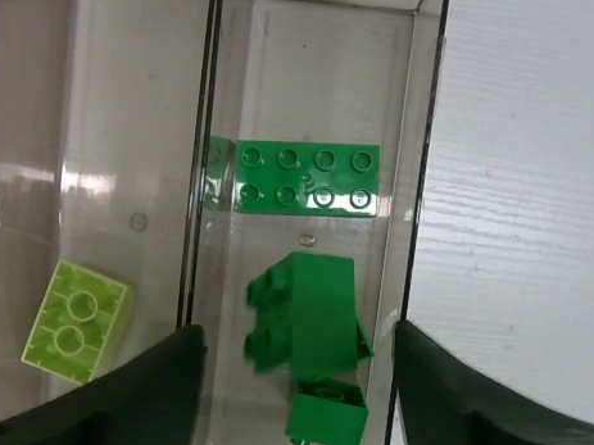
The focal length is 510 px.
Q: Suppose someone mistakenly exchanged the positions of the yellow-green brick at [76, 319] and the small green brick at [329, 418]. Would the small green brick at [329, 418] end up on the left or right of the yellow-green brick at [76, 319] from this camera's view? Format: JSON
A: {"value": "left"}
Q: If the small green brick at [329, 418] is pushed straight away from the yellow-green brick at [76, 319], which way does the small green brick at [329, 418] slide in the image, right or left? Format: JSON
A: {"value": "right"}
